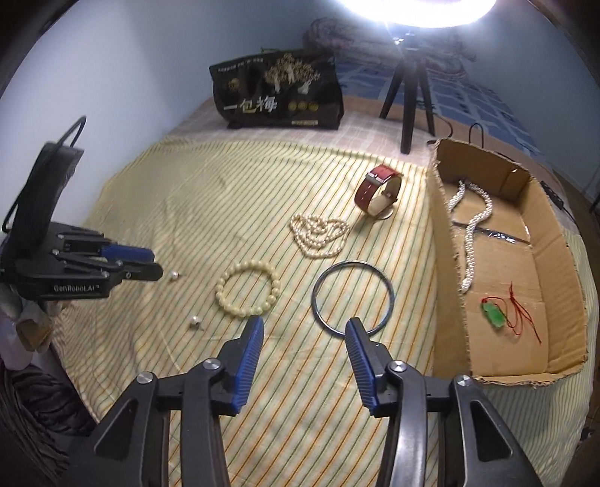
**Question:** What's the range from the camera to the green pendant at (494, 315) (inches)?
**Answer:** 5.9 inches, roughly.

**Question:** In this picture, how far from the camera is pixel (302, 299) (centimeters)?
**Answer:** I'd estimate 19.7 centimeters.

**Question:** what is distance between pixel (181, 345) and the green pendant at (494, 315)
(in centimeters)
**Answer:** roughly 29.1 centimeters

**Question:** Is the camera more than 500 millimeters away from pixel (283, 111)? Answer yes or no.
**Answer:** no

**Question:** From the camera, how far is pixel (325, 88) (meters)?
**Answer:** Close to 0.290 meters.

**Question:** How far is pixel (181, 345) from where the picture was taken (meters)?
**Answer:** Around 0.185 meters.

